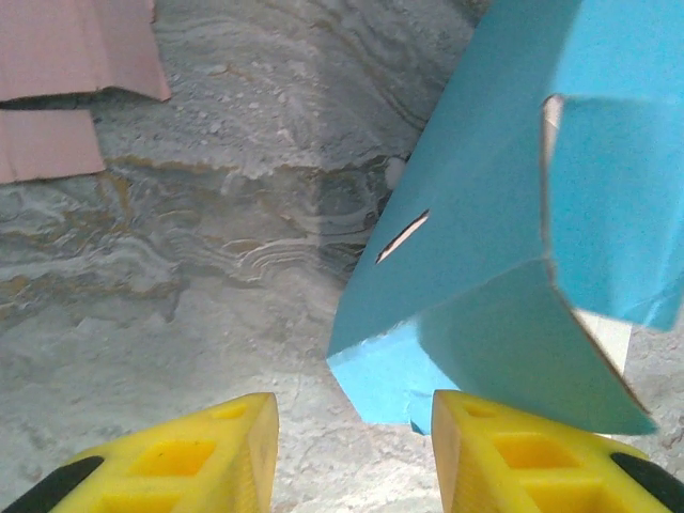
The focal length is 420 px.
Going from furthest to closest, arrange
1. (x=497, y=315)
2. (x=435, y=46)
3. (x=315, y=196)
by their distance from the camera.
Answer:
(x=435, y=46) > (x=315, y=196) > (x=497, y=315)

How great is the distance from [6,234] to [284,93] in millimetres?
130

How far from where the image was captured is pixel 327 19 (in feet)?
0.750

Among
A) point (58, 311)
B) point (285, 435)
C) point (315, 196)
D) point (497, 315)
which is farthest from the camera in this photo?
point (315, 196)

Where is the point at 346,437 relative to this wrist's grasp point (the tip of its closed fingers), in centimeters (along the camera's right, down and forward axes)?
(-0.1, 4.4, 8.9)

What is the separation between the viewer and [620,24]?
0.249ft

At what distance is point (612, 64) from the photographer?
71 millimetres

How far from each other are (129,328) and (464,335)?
0.423 ft

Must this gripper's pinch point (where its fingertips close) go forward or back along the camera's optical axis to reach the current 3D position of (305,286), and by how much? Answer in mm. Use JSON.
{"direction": "forward", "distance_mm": 97}

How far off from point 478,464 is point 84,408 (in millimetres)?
141

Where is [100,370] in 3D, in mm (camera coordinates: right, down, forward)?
(-89, 41, 150)

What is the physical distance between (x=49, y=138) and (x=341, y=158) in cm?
12.3

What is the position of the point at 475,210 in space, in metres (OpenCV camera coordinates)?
(0.027, -0.010, 0.088)

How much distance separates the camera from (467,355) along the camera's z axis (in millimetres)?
85

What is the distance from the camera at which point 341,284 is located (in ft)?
0.648

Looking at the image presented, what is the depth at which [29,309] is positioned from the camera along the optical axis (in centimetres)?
14.5

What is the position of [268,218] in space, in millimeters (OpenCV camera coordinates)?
(-35, -17, 189)

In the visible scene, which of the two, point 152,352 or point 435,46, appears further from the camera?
point 435,46

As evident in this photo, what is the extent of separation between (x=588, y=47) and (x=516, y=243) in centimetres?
4.0

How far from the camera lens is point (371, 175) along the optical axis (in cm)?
21.8

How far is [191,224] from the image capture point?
0.175 meters

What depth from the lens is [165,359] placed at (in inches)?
6.27

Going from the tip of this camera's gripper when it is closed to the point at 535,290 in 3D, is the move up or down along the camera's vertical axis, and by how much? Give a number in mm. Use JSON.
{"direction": "up", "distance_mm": 30}

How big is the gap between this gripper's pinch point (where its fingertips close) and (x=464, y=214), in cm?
5.1

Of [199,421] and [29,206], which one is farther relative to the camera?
[29,206]

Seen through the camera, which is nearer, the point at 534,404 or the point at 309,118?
the point at 534,404

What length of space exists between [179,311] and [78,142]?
0.075m
